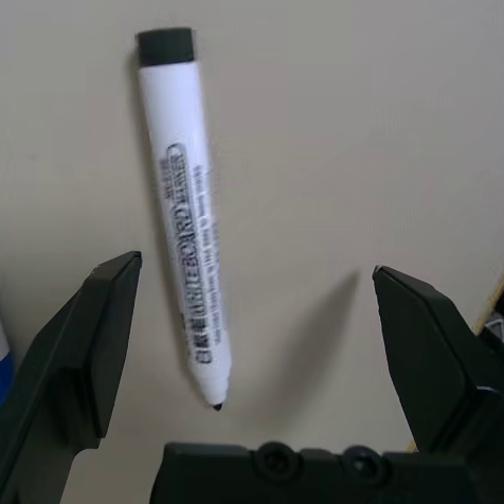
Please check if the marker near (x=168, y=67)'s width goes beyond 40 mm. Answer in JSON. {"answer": false}
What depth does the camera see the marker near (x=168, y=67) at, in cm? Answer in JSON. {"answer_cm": 11.4}
